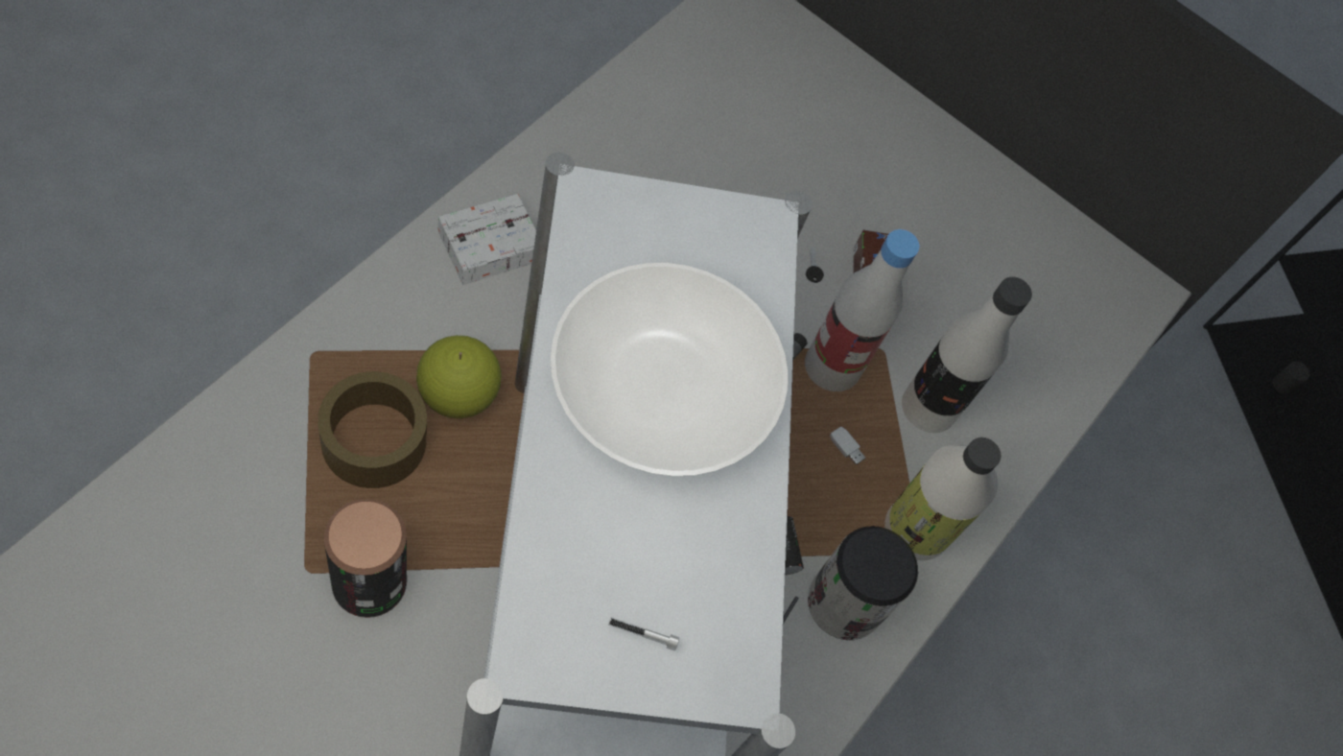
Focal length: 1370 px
- Is the plug at x=847, y=445 or the bowl at x=669, y=368 the nearer one?
(A) the plug
(B) the bowl
- B
- Guess how far pixel x=1056, y=511 is from the lens.
(A) 7.0 ft
(B) 13.7 ft
- A
- Pixel x=1, y=218 vs the bottle at x=964, y=360: is the first one farther from the camera?
(A) No
(B) Yes
- B
- Which is farther away in this picture, pixel x=390, y=570 or pixel x=167, y=7?
(A) pixel x=390, y=570
(B) pixel x=167, y=7
- B
- In three-dimensional space, how far apart are pixel x=1, y=218 and pixel x=327, y=441?
(A) 2.6 ft
(B) 3.8 ft
(C) 5.4 ft
(D) 1.8 ft
- B
